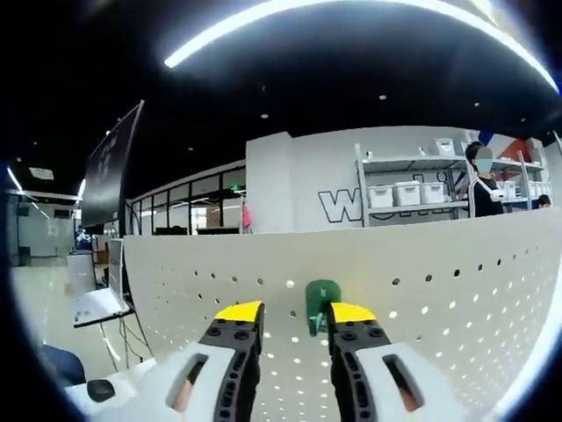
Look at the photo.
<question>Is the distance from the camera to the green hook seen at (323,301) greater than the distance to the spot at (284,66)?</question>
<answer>No.</answer>
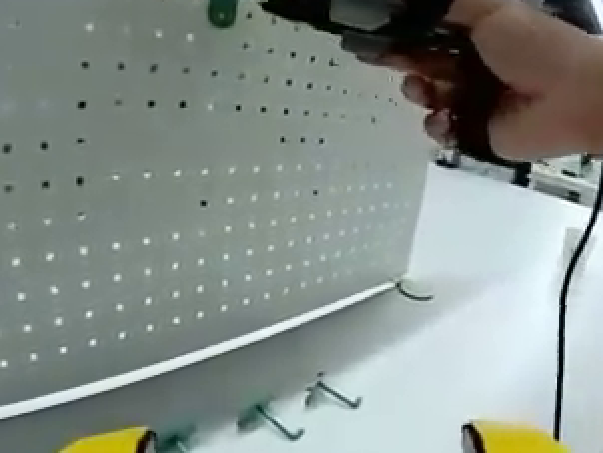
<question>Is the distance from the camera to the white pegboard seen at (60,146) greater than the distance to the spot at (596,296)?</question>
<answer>No.</answer>
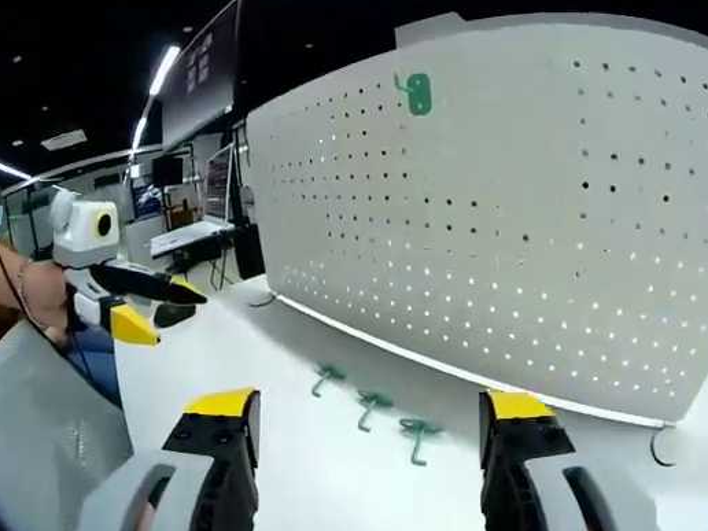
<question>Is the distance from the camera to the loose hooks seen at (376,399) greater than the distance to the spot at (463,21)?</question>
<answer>No.</answer>
